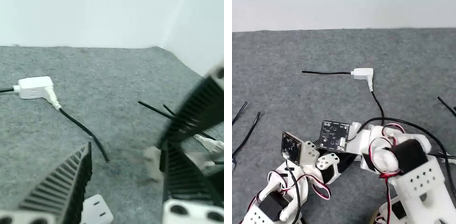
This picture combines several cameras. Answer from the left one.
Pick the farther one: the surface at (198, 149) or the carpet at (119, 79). The carpet at (119, 79)
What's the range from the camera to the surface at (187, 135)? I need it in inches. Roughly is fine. About 6 inches
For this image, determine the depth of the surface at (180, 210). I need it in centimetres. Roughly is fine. About 7 centimetres
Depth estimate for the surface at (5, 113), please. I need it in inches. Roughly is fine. About 9 inches
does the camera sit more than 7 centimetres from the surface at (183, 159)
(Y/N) Y
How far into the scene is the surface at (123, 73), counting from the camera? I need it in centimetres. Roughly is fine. About 39 centimetres
